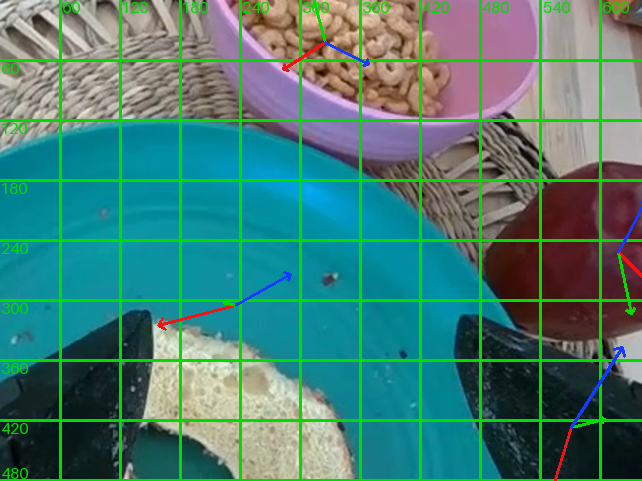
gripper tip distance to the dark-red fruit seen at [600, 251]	13.0cm
